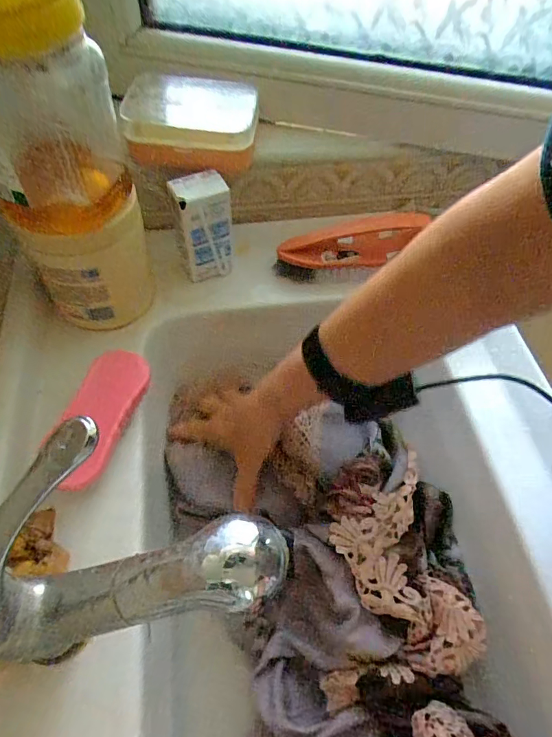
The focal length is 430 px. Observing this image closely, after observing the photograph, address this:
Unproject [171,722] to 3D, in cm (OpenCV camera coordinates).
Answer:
(-9.1, 30.8, 37.6)

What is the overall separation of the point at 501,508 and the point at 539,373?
135 mm

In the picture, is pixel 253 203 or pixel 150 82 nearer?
pixel 150 82

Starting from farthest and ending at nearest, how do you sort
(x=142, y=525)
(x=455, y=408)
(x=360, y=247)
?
1. (x=360, y=247)
2. (x=455, y=408)
3. (x=142, y=525)

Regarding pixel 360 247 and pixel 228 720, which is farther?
pixel 360 247

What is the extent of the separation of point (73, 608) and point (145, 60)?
52.1 centimetres

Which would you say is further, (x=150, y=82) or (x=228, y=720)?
(x=150, y=82)

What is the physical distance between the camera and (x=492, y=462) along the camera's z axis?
0.41 metres

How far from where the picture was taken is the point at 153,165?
444 millimetres

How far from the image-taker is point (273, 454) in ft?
1.43

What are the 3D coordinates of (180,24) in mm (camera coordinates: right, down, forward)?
(-100, -360, 452)

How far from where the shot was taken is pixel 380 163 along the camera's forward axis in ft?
1.61

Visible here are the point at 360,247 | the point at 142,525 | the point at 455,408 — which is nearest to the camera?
the point at 142,525

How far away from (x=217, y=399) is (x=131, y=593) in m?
0.28

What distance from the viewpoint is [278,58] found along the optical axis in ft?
1.44

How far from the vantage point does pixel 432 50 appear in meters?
0.42

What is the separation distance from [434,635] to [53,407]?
38.6 centimetres

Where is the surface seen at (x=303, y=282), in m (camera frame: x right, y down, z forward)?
(0.033, -0.101, 0.507)

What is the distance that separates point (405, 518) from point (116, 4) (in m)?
0.57

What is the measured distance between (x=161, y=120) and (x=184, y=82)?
58 mm

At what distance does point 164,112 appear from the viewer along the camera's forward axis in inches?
16.49

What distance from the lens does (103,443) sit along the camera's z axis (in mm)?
361

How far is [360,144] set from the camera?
472 millimetres
